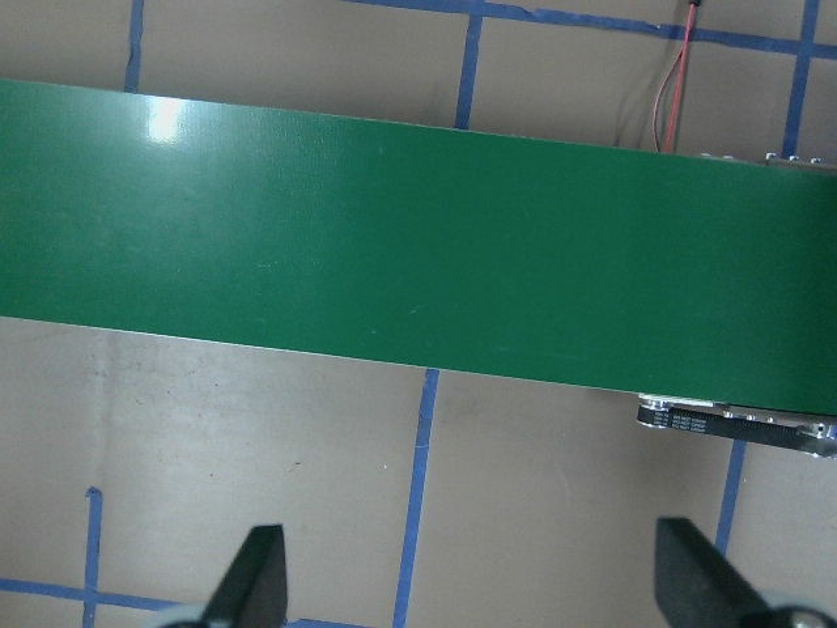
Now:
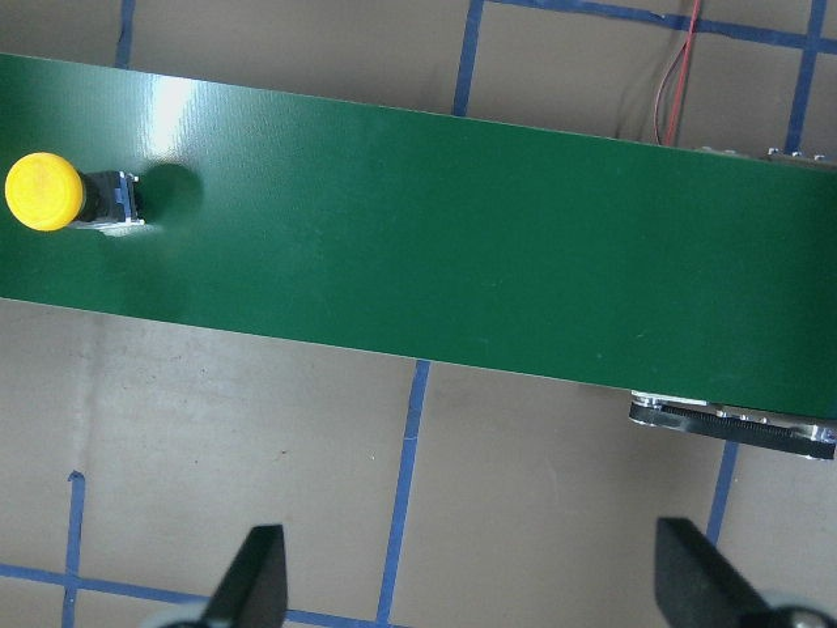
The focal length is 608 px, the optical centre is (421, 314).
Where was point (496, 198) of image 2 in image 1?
[500, 208]
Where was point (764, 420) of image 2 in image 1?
[770, 420]
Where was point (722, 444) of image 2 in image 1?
[730, 443]
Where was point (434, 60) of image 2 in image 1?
[436, 76]
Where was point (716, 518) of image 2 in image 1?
[726, 518]
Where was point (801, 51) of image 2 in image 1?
[794, 57]
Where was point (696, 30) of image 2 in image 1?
[691, 39]
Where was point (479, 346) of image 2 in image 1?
[488, 353]
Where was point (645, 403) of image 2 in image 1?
[652, 406]
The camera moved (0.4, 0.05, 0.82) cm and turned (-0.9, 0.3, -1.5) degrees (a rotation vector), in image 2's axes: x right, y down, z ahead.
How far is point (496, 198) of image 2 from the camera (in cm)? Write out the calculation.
Match in image 1: (500, 208)
Lens distortion: small
Corrected for the turn = (500, 208) rotated by (0.9, -0.3, 1.5) degrees = (500, 200)
Shift in x = 500 - 496 = 4 px, too small to triangulate
Depth by eye ≈ 36.4 cm
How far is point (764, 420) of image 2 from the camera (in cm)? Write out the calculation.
Match in image 1: (770, 420)
Lens distortion: small
Corrected for the turn = (770, 420) rotated by (0.9, -0.3, 1.5) degrees = (762, 419)
Shift in x = 762 - 764 = -2 px, too small to triangulate
Depth by eye ≈ 38.5 cm
